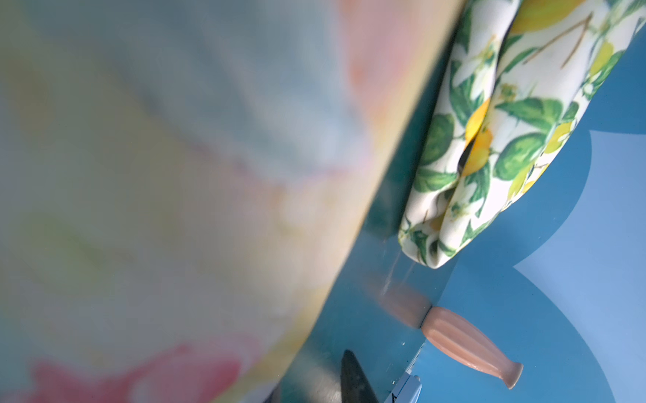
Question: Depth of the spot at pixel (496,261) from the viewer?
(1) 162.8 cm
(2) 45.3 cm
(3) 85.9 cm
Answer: 2

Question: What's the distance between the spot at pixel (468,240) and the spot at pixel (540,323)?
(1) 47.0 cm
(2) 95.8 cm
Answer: 1

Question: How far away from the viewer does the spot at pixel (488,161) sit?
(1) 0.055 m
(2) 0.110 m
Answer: 2

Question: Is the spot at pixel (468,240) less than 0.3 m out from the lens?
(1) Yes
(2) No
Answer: 1

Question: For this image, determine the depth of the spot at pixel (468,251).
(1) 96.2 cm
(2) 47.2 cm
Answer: 2

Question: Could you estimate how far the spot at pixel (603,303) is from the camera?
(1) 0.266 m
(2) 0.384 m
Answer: 2

